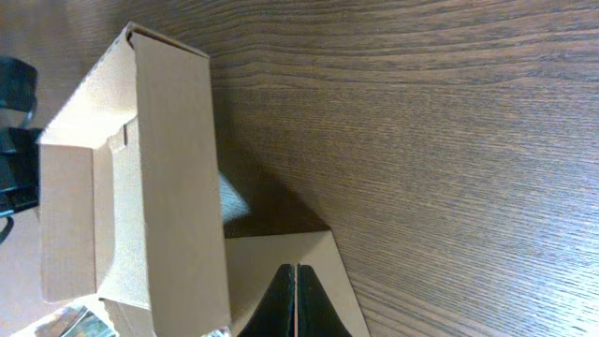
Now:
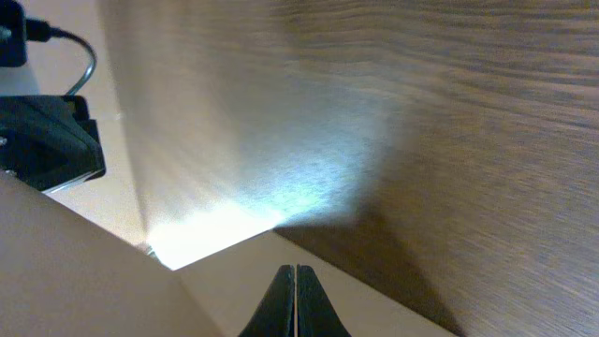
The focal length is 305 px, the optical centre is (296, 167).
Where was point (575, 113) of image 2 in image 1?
[399, 75]
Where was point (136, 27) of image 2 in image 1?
hidden
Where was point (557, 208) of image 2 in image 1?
[407, 146]
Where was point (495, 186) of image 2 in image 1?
[367, 141]
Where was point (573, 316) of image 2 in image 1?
[436, 224]
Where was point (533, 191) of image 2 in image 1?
[390, 138]
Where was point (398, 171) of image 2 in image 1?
[299, 149]
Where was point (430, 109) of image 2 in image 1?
[310, 92]
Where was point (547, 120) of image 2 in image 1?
[385, 83]
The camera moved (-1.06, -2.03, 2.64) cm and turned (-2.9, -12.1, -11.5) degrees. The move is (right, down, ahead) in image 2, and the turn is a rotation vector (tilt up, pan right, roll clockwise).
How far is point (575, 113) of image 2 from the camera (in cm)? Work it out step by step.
Match in image 1: (399, 75)
Lens distortion: small
With the camera's turn undone = (399, 75) rotated by (2.9, 12.1, 11.5) degrees = (501, 79)
Shift in x = 501 - 575 = -74 px
Pixels from centre = 501 - 296 = 205 px
Depth = (focal length * move right - pixels from centre * move ahead) / shift = (305 * (-1.06) - 205 * 2.64) / (-74) = (-323.3 - 541.2) / (-74) = -864.5 / (-74) = 11.7 cm
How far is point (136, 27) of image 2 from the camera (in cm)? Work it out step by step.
Match in image 1: hidden, so can't triangulate
Depth: about 53.1 cm
